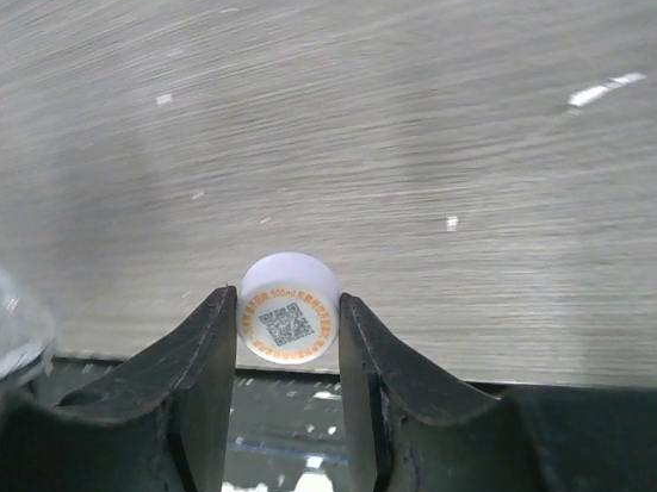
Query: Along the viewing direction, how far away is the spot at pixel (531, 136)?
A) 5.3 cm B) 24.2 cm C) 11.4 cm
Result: B)
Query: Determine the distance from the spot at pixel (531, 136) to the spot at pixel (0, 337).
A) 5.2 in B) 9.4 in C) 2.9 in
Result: B)
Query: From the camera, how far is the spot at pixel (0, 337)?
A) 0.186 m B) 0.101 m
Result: A)
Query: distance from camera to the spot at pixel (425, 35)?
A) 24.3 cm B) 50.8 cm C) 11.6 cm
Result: A)
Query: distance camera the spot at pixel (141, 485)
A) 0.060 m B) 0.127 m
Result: A)
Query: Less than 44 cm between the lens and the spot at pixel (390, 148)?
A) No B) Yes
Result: B)
